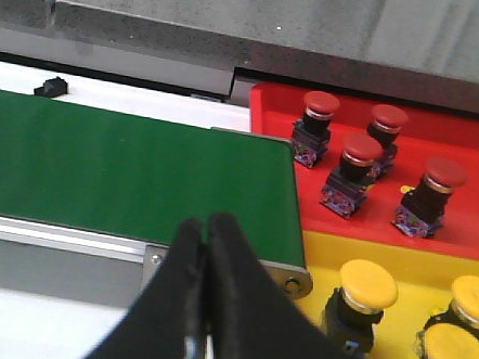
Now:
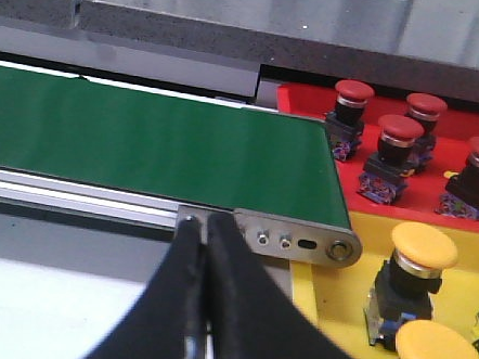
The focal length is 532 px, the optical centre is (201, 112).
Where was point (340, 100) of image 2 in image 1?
[308, 112]
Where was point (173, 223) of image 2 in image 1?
[142, 261]
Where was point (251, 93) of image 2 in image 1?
[226, 92]
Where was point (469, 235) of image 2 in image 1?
[418, 254]
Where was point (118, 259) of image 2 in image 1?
[92, 283]
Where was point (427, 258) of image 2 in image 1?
[369, 298]
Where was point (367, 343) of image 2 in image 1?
out of view
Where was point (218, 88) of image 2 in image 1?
[194, 86]
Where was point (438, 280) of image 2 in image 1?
[379, 314]
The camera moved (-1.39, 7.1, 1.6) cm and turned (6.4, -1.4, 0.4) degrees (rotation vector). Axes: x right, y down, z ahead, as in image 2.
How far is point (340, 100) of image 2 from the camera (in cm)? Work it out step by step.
Same point in image 1: (308, 112)
Lens distortion: small
With the camera's turn undone = (308, 112) rotated by (-6.4, 1.4, -0.4) degrees = (323, 171)
Disparity in y = 171 - 100 = 71 px
Pixels from centre = 171 - 112 = 59 px
Depth = (focal length * move down - pixels from centre * move ahead) / disparity = (532 * 7.1 - 59 * 1.6) / 71 = (3777.2 - 94.4) / 71 = 3682.8 / 71 = 51.9 cm
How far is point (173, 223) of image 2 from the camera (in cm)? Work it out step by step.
Same point in image 1: (142, 261)
Lens distortion: small
With the camera's turn undone = (142, 261) rotated by (-6.4, 1.4, -0.4) degrees = (154, 327)
Disparity in y = 327 - 223 = 104 px
Pixels from centre = 327 - 112 = 215 px
Depth = (focal length * move down - pixels from centre * move ahead) / disparity = (532 * 7.1 - 215 * 1.6) / 104 = (3777.2 - 344) / 104 = 3433.2 / 104 = 33.0 cm
